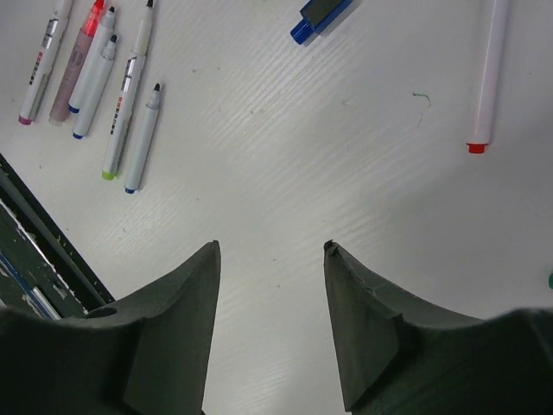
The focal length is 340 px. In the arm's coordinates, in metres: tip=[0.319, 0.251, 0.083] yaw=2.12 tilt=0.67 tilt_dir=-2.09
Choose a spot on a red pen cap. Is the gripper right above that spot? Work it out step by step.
Red pen cap: pixel (95, 16)
Where the gripper would land: (312, 203)
Gap right in the image ≈ -0.151 m
Gap up in the image ≈ 0.115 m
Image right, in the arm's axes = (cos(yaw), sin(yaw)) = (cos(2.12), sin(2.12)) = (-0.522, 0.853)
Image up, in the arm's axes = (-sin(yaw), cos(yaw)) = (-0.853, -0.522)
Move = gap right * image right + gap up * image up = -0.151 * (-0.522, 0.853) + 0.115 * (-0.853, -0.522) = (-0.019, -0.189) m
Target = tip + move = (0.319, 0.251) + (-0.019, -0.189) = (0.300, 0.062) m
Distance to move = sqrt((-0.019)^2 + (-0.189)^2) = 0.190 m
Lined up (within 0.02 m)? 0.190 >= 0.02, so no
